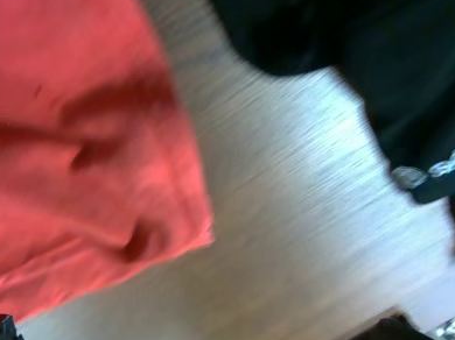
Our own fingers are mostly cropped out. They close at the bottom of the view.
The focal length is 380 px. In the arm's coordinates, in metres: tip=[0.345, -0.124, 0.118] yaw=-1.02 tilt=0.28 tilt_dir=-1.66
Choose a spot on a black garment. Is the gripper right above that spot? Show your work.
Black garment: at (429, 94)
Where the gripper would land: (139, 134)
Gap right in the picture ~ 0.147 m
Gap up in the picture ~ 0.018 m
Picture right, in the arm's axes = (cos(yaw), sin(yaw)) = (cos(-1.02), sin(-1.02)) = (0.523, -0.852)
Picture up, in the arm's axes = (-sin(yaw), cos(yaw)) = (0.852, 0.523)
Move = gap right * picture right + gap up * picture up = 0.147 * (0.523, -0.852) + 0.018 * (0.852, 0.523) = (0.092, -0.116) m
New position = tip + move = (0.345, -0.124) + (0.092, -0.116) = (0.437, -0.240) m
Distance to move = sqrt(0.092**2 + (-0.116)**2) = 0.148 m
Lined up (within 0.02 m)? 0.148 >= 0.02, so no
